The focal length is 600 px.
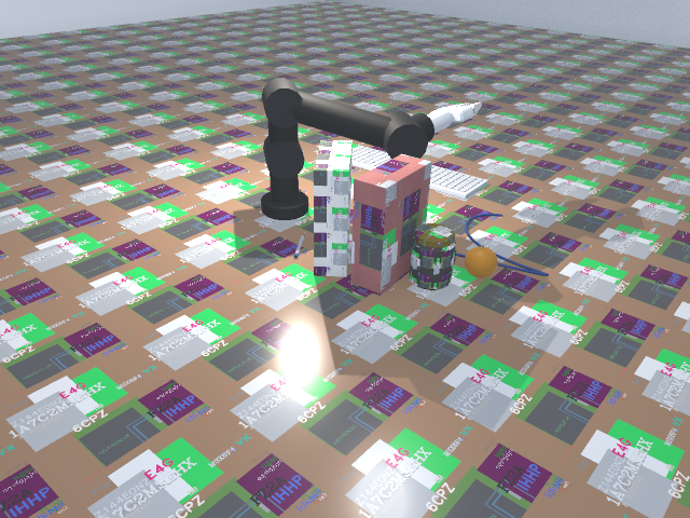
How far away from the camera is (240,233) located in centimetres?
136.4

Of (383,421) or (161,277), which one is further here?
(161,277)

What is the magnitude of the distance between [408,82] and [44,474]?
2.243m

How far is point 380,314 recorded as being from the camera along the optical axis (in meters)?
1.099

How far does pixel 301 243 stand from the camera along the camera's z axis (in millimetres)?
1316

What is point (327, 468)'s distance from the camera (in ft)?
2.594

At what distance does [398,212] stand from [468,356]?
0.292 meters

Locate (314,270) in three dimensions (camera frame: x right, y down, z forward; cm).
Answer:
(-6.2, 2.3, 120.4)

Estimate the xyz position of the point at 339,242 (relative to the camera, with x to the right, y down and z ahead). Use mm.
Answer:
(-12, -33, 1170)

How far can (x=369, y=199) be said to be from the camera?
1072 mm

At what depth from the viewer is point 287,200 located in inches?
56.13

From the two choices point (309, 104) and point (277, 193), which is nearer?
point (309, 104)

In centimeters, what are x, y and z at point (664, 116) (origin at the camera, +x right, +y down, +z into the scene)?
(120.9, -54.0, 226.9)

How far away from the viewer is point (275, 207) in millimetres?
1412

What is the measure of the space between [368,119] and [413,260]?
1.066ft

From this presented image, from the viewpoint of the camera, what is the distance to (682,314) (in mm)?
1120

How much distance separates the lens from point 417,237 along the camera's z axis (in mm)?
1139

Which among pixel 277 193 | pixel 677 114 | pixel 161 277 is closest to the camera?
pixel 161 277

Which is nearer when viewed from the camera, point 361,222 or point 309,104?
point 361,222

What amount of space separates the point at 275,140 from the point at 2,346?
0.684m

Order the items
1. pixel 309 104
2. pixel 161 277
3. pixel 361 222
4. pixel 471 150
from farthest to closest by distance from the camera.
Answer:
pixel 471 150 → pixel 309 104 → pixel 161 277 → pixel 361 222

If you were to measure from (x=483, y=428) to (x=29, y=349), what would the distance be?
738 millimetres

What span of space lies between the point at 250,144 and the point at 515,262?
0.983m
